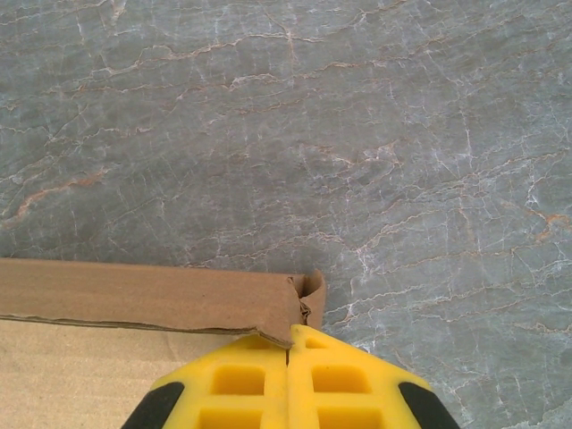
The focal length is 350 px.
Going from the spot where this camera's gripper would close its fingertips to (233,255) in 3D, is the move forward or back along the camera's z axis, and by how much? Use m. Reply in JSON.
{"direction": "forward", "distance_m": 0.195}

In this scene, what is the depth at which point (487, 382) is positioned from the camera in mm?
260

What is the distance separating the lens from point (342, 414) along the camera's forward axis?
5.9 cm

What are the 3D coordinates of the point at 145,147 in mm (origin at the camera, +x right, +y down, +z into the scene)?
(-127, -56, 307)

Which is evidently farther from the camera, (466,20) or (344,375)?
(466,20)

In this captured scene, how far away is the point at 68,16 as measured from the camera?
33.2cm

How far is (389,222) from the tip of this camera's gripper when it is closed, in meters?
0.21

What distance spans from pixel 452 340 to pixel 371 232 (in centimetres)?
10.3

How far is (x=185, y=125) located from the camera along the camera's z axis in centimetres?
30.7

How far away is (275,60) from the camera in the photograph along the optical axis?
1.015ft

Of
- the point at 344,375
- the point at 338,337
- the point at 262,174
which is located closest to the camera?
the point at 344,375

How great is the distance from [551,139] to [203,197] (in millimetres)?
291

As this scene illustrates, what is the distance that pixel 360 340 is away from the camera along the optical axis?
0.27m

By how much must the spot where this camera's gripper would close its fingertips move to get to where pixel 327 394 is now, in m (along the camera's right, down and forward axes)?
(0.006, -0.002, -0.031)

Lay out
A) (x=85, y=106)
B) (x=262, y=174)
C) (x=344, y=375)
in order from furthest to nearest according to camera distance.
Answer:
1. (x=85, y=106)
2. (x=262, y=174)
3. (x=344, y=375)

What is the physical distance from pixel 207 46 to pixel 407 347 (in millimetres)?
307

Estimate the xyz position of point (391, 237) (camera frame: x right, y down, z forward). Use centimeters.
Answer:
(8.1, 2.1, 28.1)

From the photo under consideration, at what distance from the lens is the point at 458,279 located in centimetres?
27.2

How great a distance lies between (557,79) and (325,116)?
0.639ft

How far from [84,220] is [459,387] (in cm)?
33.4

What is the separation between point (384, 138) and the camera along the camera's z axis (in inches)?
11.50

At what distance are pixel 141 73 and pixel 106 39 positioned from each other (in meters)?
0.05

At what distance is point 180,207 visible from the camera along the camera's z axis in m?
0.30

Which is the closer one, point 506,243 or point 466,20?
point 506,243

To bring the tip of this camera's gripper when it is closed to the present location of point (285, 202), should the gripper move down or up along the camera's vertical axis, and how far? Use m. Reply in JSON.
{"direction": "up", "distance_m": 0.043}

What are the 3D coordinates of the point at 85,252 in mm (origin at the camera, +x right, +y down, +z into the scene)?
(-175, 35, 298)
